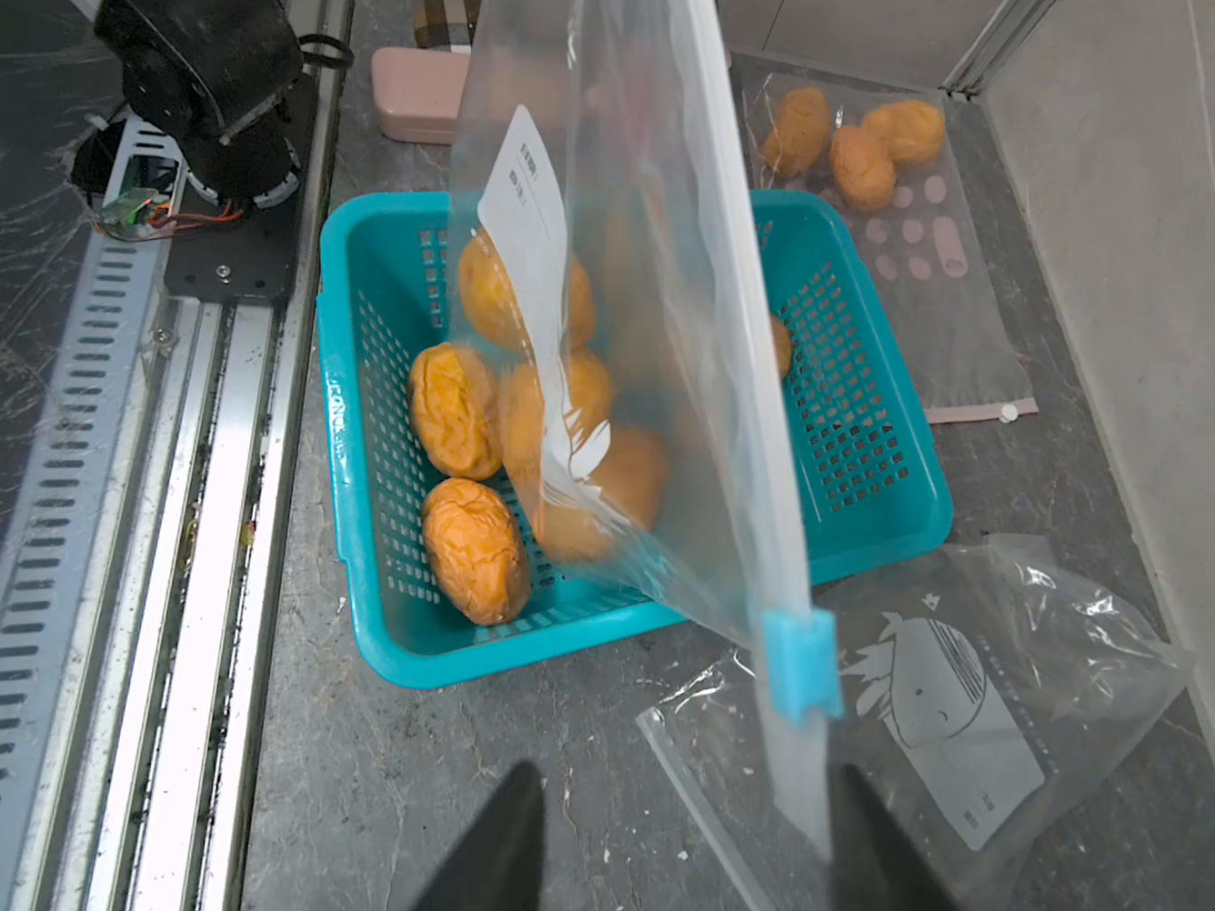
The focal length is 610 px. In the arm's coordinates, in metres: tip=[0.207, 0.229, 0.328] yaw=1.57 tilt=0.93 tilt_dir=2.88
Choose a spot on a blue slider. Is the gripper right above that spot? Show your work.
Blue slider: pixel (796, 665)
Going straight down, the gripper lands at: (525, 747)
Offset right in the picture ≈ 0.001 m
Offset up in the picture ≈ 0.015 m
Picture right, in the arm's axes = (cos(yaw), sin(yaw)) = (cos(1.57), sin(1.57)) = (0.001, 1.000)
Picture up, in the arm's axes = (-sin(yaw), cos(yaw)) = (-1.000, 0.001)
Move = offset right × picture right + offset up × picture up = 0.001 × (0.001, 1.000) + 0.015 × (-1.000, 0.001) = (-0.015, 0.001) m
Target = tip + move = (0.207, 0.229) + (-0.015, 0.001) = (0.192, 0.230) m
Distance to move = √((-0.015)² + 0.001²) = 0.015 m
Lined up (within 0.02 m)? 0.015 < 0.02, so yes
